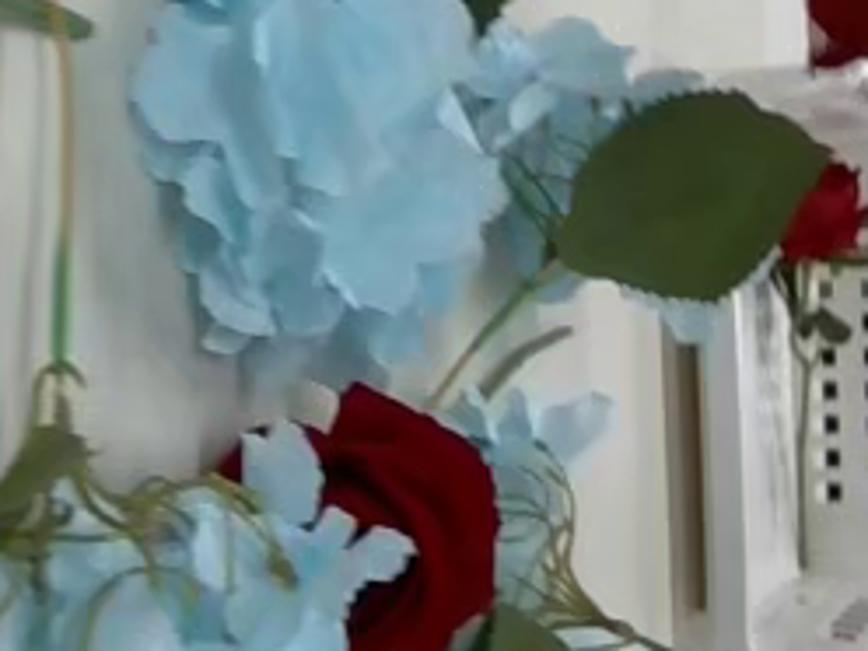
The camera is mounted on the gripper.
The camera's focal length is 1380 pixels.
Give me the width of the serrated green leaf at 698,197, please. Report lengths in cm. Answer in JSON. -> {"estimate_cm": 8.0}
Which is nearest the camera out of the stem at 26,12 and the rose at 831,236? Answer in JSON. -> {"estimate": "stem"}
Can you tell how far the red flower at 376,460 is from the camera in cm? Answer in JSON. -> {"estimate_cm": 41.0}
